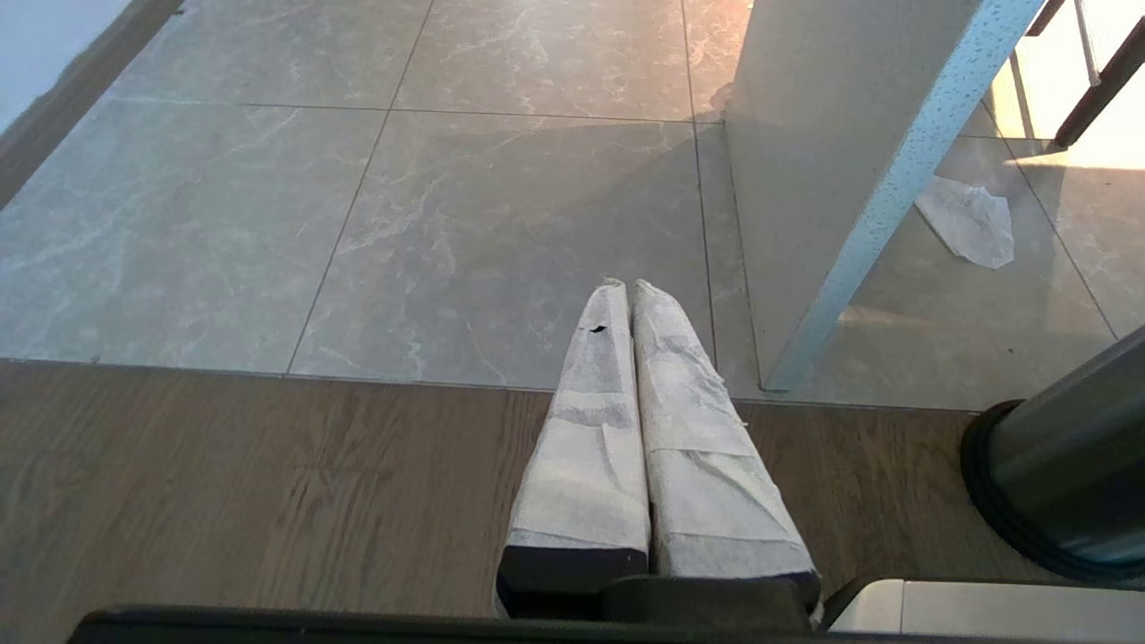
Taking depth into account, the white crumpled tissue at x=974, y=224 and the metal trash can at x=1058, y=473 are 0.546 m apart.
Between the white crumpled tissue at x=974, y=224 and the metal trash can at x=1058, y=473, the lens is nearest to the metal trash can.
